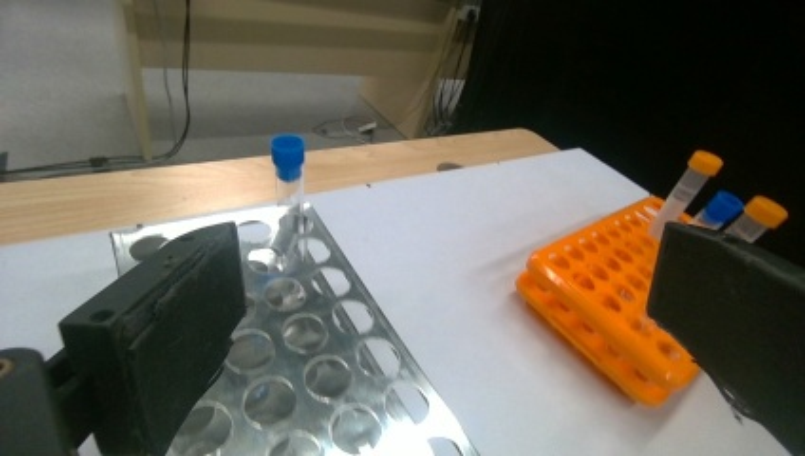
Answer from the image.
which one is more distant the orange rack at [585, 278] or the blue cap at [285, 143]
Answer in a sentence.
The orange rack sits farther back.
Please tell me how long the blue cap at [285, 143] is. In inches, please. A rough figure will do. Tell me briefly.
About 1 inch, I think.
